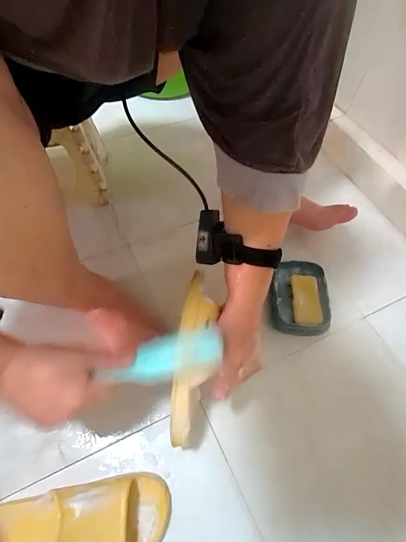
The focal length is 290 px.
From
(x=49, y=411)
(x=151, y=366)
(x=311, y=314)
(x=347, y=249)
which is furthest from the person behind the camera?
(x=347, y=249)

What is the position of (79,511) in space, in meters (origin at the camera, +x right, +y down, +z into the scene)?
(-0.135, 0.264, 0.297)

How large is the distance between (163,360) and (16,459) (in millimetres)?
264

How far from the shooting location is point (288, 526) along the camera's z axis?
1.144ft

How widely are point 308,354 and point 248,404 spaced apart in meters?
0.134

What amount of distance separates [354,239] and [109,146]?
24.31 inches

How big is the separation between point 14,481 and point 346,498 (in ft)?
1.460

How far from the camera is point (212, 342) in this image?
33.5 cm

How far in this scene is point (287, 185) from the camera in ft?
0.986

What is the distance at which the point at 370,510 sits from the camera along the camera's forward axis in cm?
34.8

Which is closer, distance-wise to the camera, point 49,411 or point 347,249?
point 49,411

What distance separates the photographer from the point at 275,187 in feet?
0.976

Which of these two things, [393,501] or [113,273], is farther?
[113,273]

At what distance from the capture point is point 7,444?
39.0 cm

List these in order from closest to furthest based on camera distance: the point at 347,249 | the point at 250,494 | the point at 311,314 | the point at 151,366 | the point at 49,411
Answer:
the point at 49,411, the point at 151,366, the point at 250,494, the point at 311,314, the point at 347,249

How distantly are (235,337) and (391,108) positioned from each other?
659mm

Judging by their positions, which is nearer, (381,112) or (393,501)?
(393,501)

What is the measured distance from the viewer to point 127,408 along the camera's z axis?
0.368 meters

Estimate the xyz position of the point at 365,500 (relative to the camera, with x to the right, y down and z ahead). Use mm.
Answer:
(216, 304, 356)

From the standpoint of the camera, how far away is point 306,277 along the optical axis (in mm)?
520

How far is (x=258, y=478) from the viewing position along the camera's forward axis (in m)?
0.380

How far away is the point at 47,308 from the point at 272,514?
50.0 cm

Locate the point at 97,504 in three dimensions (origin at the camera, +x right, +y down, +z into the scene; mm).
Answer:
(-119, 266, 309)
